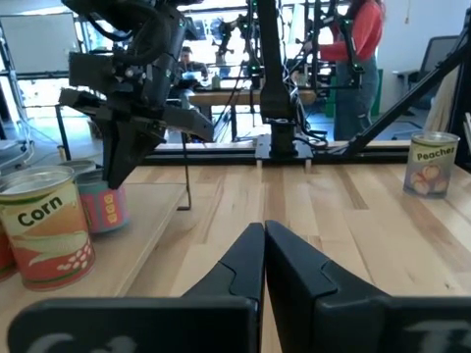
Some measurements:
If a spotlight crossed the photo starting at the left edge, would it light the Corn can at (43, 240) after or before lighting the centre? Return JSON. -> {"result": "before"}
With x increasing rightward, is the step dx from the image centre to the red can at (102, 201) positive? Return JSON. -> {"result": "no"}
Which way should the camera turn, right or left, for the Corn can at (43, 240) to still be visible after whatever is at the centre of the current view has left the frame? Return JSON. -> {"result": "left"}
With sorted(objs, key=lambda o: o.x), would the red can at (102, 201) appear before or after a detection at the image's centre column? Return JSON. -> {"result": "before"}
